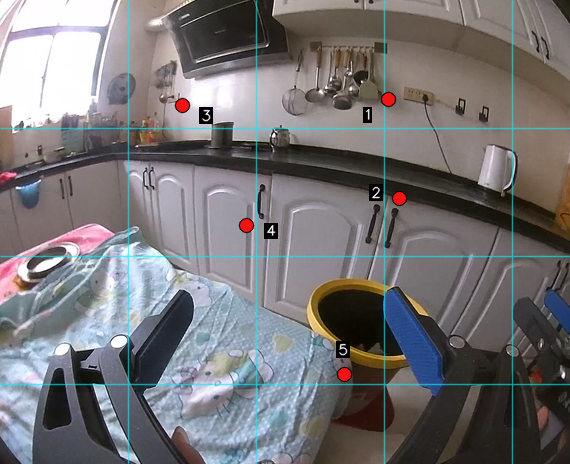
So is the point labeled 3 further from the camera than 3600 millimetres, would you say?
no
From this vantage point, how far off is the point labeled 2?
625 millimetres
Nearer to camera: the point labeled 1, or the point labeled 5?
the point labeled 5
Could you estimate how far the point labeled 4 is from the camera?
918 millimetres
